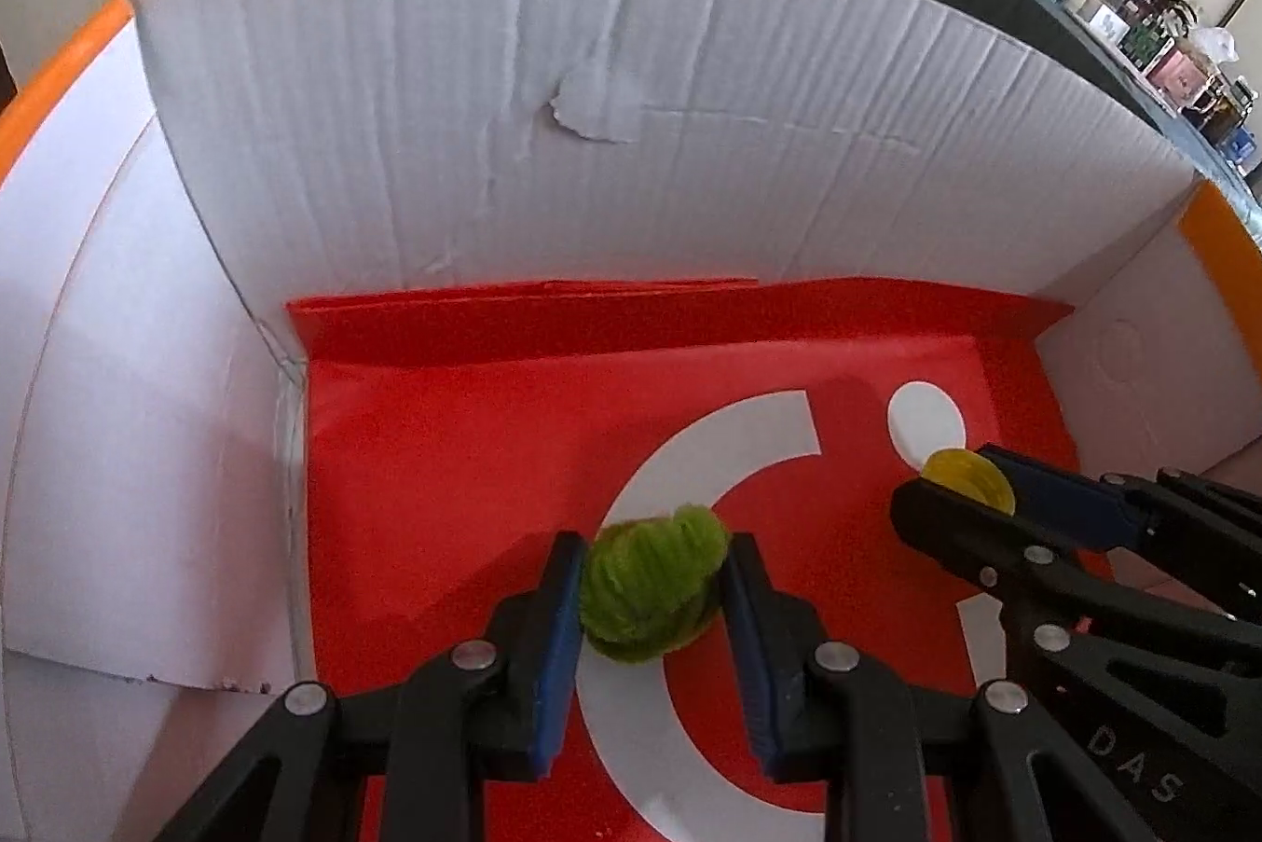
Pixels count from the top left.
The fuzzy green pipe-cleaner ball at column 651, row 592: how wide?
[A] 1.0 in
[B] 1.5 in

A

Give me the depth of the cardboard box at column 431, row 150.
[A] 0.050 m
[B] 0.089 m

B

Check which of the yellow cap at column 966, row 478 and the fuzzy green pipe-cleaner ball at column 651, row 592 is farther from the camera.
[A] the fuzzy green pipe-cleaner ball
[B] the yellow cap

B

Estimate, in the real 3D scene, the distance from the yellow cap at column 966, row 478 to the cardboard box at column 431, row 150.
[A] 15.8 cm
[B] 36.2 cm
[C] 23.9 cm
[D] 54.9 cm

A

